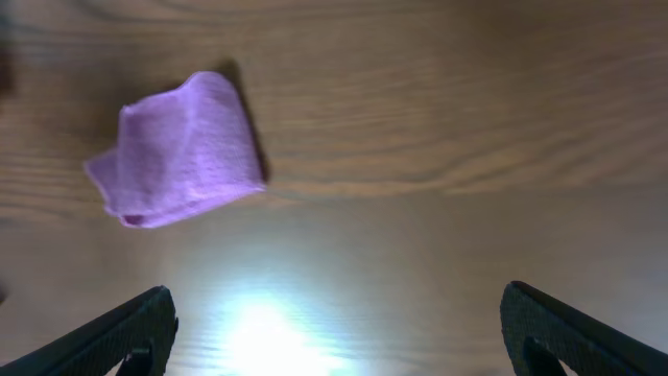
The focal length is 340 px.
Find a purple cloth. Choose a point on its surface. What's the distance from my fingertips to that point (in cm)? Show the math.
Where the fingertips would meet: pixel (330, 311), depth ≈ 9.5 cm
Purple cloth: pixel (180, 167), depth ≈ 32.0 cm
Forward = object depth − fingertip depth = 32.0 − 9.5 = 22.5 cm
Right of the fingertips ≈ -14.3 cm
Down from the fingertips ≈ -5.3 cm
Straight-line distance = √(forward² + right² + down²) = √(22.5² + (-14.3)² + (-5.3)²) = 27.2 cm
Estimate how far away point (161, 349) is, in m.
0.091
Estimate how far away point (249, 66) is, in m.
0.362
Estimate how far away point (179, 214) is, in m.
0.352
